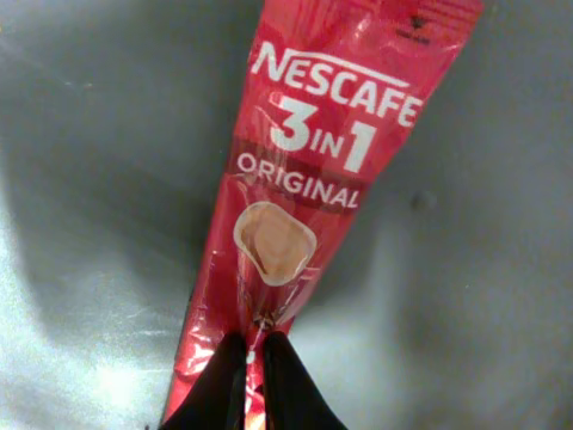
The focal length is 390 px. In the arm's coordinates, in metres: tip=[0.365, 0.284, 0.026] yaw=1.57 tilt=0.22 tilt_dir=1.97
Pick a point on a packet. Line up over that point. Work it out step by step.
Packet: at (350, 59)
Where the gripper would land: (239, 332)
Gap right in the image ≈ 0.018 m
Gap up in the image ≈ 0.067 m
Image right, in the arm's axes = (cos(yaw), sin(yaw)) = (cos(1.57), sin(1.57)) = (0.001, 1.000)
Image up, in the arm's axes = (-sin(yaw), cos(yaw)) = (-1.000, 0.001)
Move = gap right × image right + gap up × image up = 0.018 × (0.001, 1.000) + 0.067 × (-1.000, 0.001) = (-0.067, 0.018) m
Target = tip + move = (0.365, 0.284) + (-0.067, 0.018) = (0.298, 0.302) m
Length of the move = √((-0.067)² + 0.018²) = 0.069 m
Lined up to begin with (within 0.02 m)? 0.069 ≥ 0.02, so no
